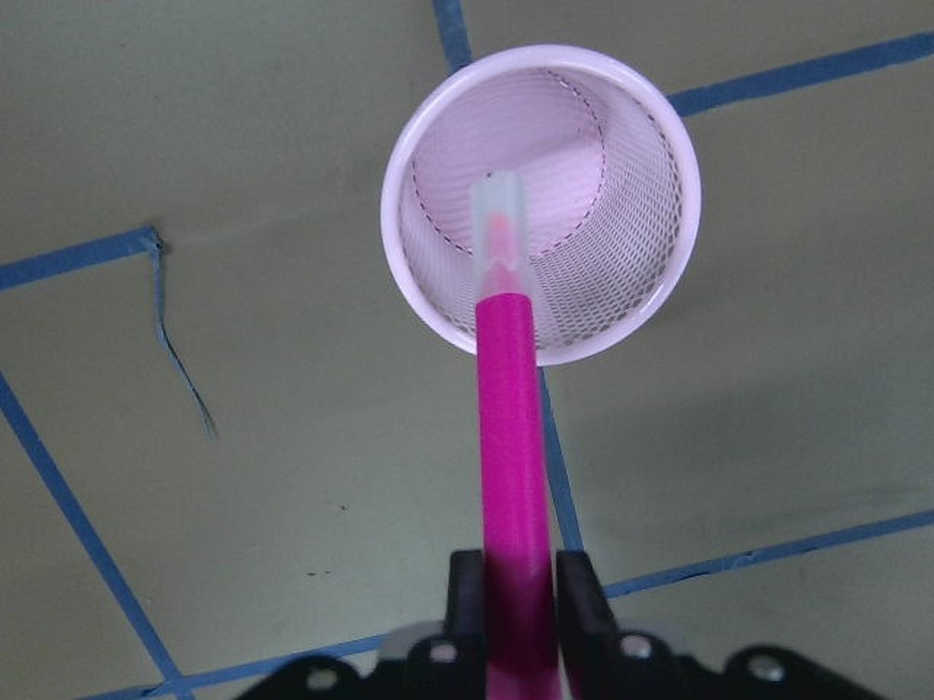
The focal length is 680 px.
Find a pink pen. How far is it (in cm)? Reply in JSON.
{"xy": [517, 550], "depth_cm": 14.3}
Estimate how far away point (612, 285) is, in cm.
23.3
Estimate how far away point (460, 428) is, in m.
0.331
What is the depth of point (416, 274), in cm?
20.7
